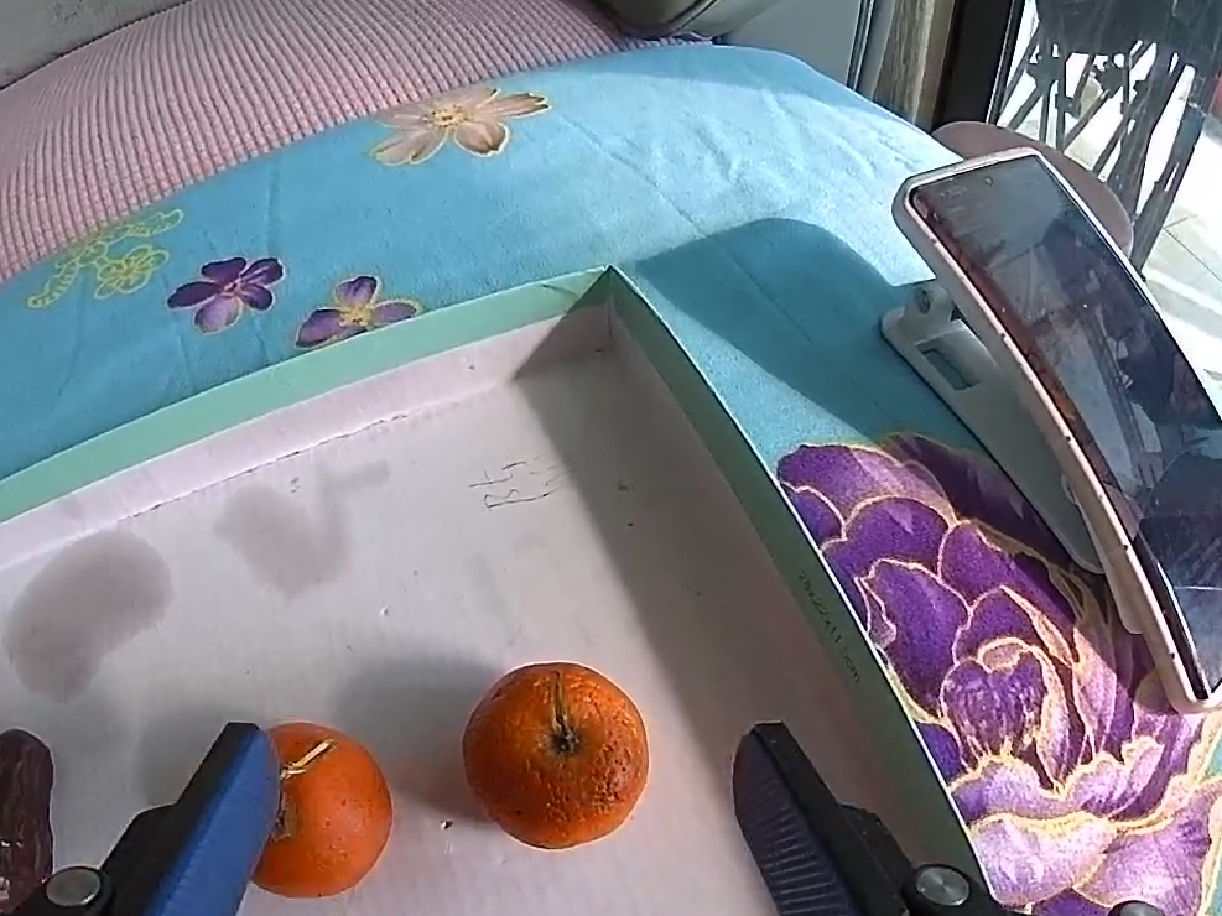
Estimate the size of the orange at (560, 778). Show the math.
Actual span ≈ 3.5 cm
Edges: (539, 664), (573, 847)
Span in pixels = √((573 - 539)² + (847 - 664)²) = 186 px
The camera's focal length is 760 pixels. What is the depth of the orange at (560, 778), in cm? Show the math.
Distance = focal length · actual span / span in pixels = 760 · 3.5 / 186 = 14.3 cm
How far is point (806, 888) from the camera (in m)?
0.082
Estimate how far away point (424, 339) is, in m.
0.199
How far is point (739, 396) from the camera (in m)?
0.202
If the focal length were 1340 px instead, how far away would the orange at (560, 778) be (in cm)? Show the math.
Distance = focal length · actual span / span in pixels = 1340 · 3.5 / 186 = 25.2 cm
